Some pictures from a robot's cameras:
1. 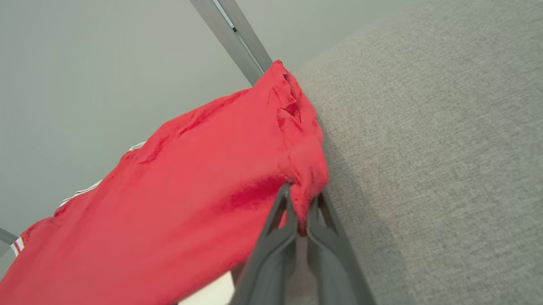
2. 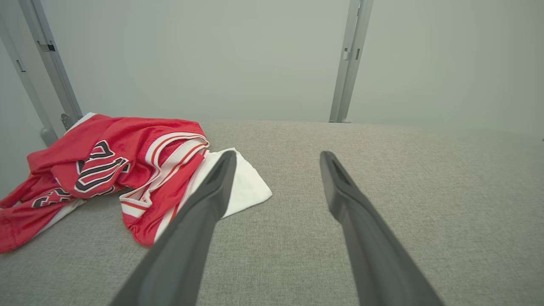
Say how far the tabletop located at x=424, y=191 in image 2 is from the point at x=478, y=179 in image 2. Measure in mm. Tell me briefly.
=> Roughly 118 millimeters.
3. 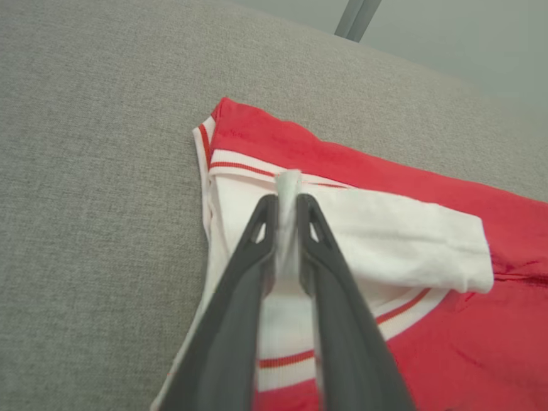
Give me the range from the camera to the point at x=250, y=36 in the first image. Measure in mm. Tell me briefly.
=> 604 millimeters from the camera.
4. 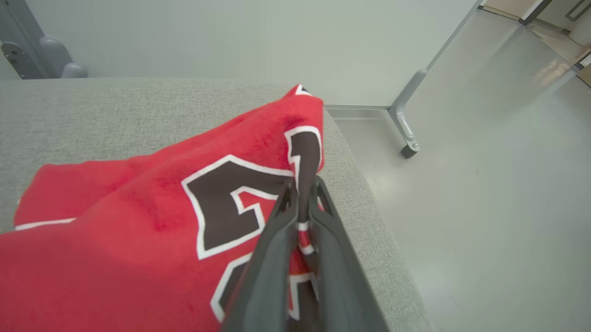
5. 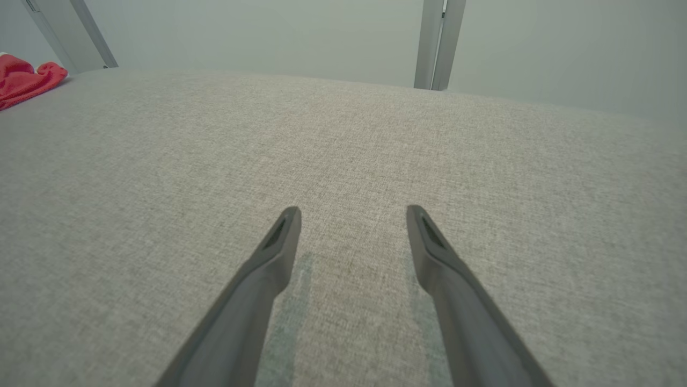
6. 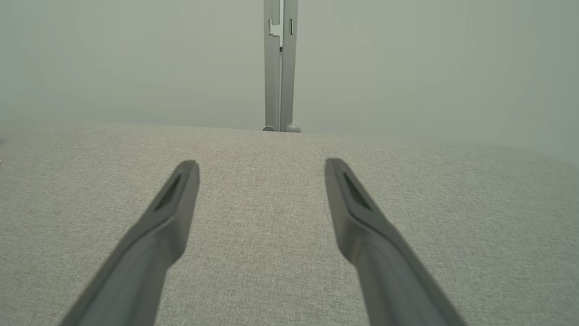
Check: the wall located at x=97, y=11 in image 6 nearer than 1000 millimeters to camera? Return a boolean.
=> True
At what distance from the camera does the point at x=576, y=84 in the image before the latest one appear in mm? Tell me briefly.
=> About 462 millimeters from the camera.
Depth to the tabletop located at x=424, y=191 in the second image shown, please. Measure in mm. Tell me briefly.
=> Looks like 272 millimeters.
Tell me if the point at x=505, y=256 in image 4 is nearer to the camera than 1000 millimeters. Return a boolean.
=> True
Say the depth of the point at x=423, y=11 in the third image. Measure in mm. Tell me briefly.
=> Depth: 601 millimeters.
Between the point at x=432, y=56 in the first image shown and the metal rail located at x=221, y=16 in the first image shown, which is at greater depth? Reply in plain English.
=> Looks like the metal rail located at x=221, y=16 in the first image shown.
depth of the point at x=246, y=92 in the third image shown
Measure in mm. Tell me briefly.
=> 224 millimeters, roughly.
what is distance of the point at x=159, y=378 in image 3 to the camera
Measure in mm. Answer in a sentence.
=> The camera is 124 millimeters from the point at x=159, y=378 in image 3.
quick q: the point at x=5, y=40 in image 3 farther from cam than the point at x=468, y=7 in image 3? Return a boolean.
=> False
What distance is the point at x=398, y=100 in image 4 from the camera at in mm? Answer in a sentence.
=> That's 783 millimeters.
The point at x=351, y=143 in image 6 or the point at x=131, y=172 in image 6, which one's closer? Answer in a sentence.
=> The point at x=131, y=172 in image 6 is nearer the lens.
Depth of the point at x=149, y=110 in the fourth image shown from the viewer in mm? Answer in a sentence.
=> It's about 219 millimeters away.
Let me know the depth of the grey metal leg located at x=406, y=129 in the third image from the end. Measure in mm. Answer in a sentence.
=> It's about 814 millimeters away.
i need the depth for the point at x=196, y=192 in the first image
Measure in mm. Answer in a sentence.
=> I'd estimate 188 millimeters.
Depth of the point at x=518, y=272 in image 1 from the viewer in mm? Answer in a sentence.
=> The camera is 97 millimeters from the point at x=518, y=272 in image 1.
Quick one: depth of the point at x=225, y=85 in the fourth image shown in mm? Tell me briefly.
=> 276 millimeters, roughly.
